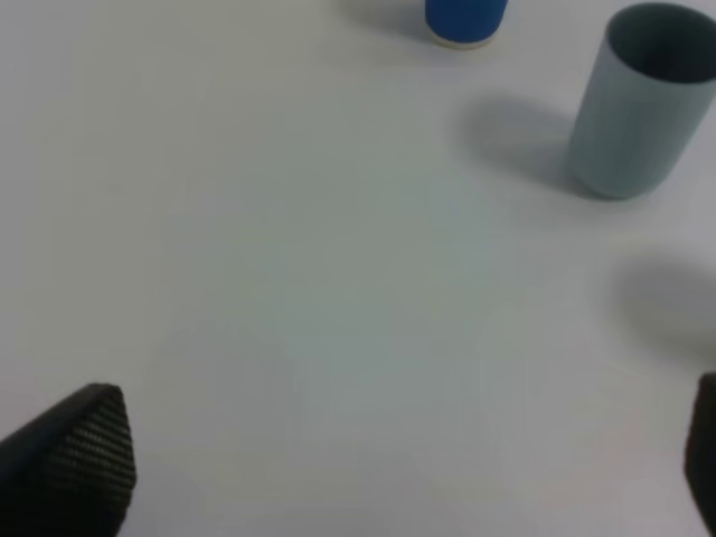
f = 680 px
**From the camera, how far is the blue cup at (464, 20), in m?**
Around 0.441 m.

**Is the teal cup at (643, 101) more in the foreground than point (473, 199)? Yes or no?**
Yes.

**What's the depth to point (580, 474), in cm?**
Around 30.4 cm.

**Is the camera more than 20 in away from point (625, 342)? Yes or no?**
No.

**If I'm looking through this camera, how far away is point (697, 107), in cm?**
Around 33.1 cm.

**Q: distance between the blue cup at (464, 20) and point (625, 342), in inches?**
Around 9.1 in.

